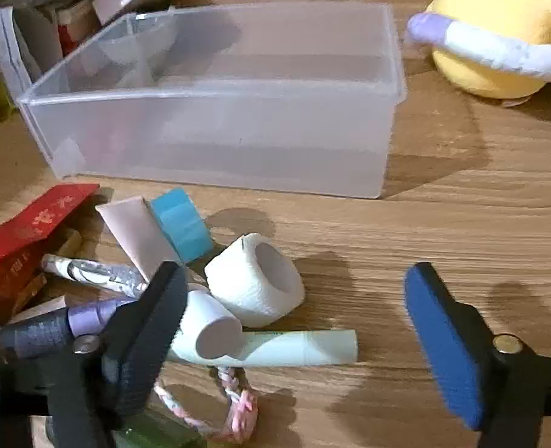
Compute the norm of the vector from the white bandage roll at 254,278 to the red packet at 20,245.
[a] 142 millimeters [b] 252 millimeters
Answer: a
Is the white bandage roll at 254,278 out past 210 millimeters from the camera?
[a] Yes [b] No
Answer: b
How far into the scene is the pale green tube at 294,348, counting from the camera?
[a] 92 millimeters [b] 32 millimeters [c] 154 millimeters [d] 55 millimeters
Answer: c
Camera-to-yellow chick plush at 508,8 range?
[a] 659 millimeters [b] 357 millimeters [c] 193 millimeters
Answer: c
Tell me the distance between the camera and the red packet at 20,245.
[a] 181 millimeters [b] 763 millimeters [c] 372 millimeters [d] 1566 millimeters
Answer: a
What's the depth of the spot at pixel 531,279 in this frame?
[a] 102 millimeters [b] 168 millimeters [c] 38 millimeters [d] 62 millimeters
Answer: b
distance from camera to the spot at pixel 217,264?
[a] 51 millimeters [b] 160 millimeters [c] 74 millimeters [d] 109 millimeters
Answer: b
